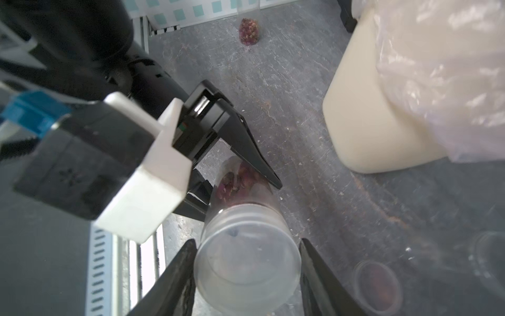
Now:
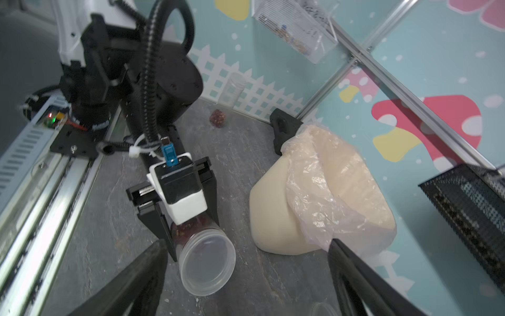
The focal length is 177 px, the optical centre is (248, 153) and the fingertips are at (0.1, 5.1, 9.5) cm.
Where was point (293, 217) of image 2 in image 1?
[407, 122]
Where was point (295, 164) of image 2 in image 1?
[391, 17]
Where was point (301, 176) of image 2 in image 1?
[414, 32]
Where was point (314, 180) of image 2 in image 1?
[458, 21]
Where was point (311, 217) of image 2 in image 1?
[462, 111]
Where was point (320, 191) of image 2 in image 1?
[483, 39]
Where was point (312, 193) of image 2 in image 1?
[456, 55]
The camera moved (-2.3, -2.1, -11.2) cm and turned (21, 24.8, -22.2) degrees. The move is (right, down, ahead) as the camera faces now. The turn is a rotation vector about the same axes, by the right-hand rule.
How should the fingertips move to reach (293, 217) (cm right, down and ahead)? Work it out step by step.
In image 1: (407, 122)
Lens distortion: small
Corrected for the turn = (407, 122) rotated by (-21, -24.8, 22.2) degrees = (297, 225)
Shift in y = 225 − 217 = 8 px, too small to triangulate
Depth by eye ≈ 34.0 cm
Right of the camera ≈ 8.6 cm
Down from the camera ≈ 11.6 cm
Offset = (right, down, depth) − fingertips = (8.6, 11.6, 34.0) − (0.1, 5.1, 9.5) = (8.5, 6.5, 24.5) cm
Between the fingers? no
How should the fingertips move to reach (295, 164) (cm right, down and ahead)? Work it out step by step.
In image 1: (391, 17)
Lens distortion: small, but non-square pixels can throw off triangulation
Depth by eye ≈ 33.9 cm
Right of the camera = (x − centre x) × depth ÷ focal length = (295 − 248) × 33.9 ÷ 177 = 9.0 cm
Down from the camera = (y − centre y) × depth ÷ focal length = (164 − 153) × 33.9 ÷ 177 = 2.1 cm
Offset = (right, down, depth) − fingertips = (9.0, 2.1, 33.9) − (0.1, 5.1, 9.5) = (8.9, -3.0, 24.4) cm
Between the fingers? no
